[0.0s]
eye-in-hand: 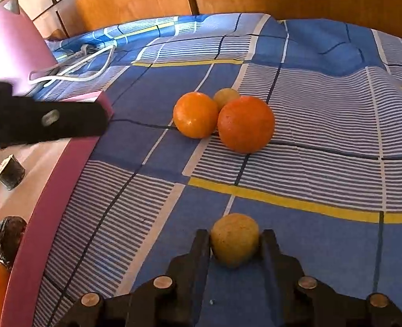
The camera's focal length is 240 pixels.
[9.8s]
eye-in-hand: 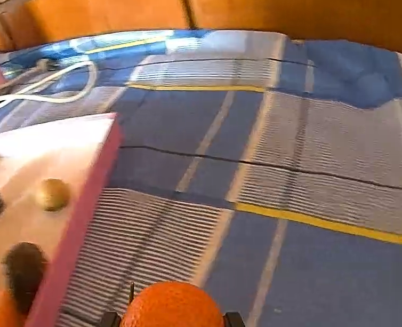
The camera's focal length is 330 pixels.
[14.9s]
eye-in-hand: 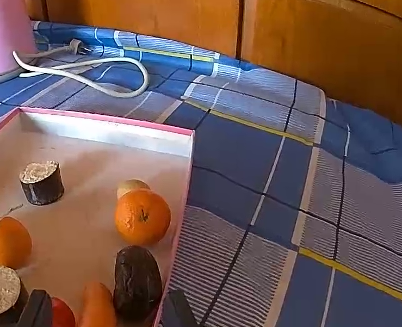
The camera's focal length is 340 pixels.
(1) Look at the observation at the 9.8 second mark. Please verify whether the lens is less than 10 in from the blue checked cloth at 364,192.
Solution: yes
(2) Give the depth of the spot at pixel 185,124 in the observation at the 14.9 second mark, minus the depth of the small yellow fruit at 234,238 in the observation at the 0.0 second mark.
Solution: 10.5 in
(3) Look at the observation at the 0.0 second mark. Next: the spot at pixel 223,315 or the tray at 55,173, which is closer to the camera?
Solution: the spot at pixel 223,315
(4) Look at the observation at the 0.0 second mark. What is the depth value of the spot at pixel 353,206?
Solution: 4.7 in
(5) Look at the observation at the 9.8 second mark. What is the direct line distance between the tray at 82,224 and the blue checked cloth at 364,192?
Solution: 7.8 in
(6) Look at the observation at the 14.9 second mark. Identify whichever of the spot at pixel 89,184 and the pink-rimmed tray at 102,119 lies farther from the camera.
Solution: the pink-rimmed tray at 102,119
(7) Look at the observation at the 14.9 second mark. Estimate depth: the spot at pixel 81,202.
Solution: 10.1 in
